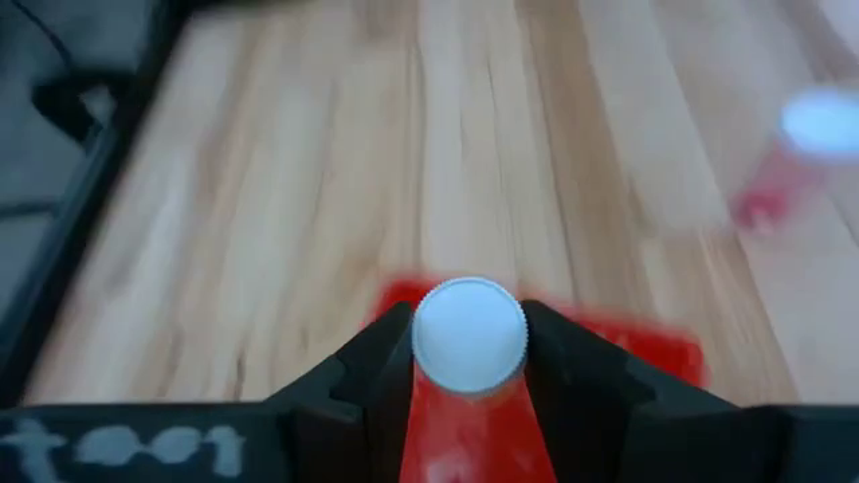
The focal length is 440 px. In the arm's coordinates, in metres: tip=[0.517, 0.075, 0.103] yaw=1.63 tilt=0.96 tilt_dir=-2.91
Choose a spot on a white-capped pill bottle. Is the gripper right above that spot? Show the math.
White-capped pill bottle: pixel (469, 334)
Going straight down, the gripper lands at: (473, 322)
Gap right in the image ≈ 0.001 m
Gap up in the image ≈ -0.008 m
Image right, in the arm's axes = (cos(yaw), sin(yaw)) = (cos(1.63), sin(1.63)) = (-0.059, 0.998)
Image up, in the arm's axes = (-sin(yaw), cos(yaw)) = (-0.998, -0.059)
Move = gap right × image right + gap up × image up = 0.001 × (-0.059, 0.998) + (-0.008) × (-0.998, -0.059) = (0.008, 0.001) m
New position = tip + move = (0.517, 0.075) + (0.008, 0.001) = (0.525, 0.076) m
Distance to move = √(0.008² + 0.001²) = 0.008 m
Lined up (within 0.02 m)? 0.008 < 0.02, so yes
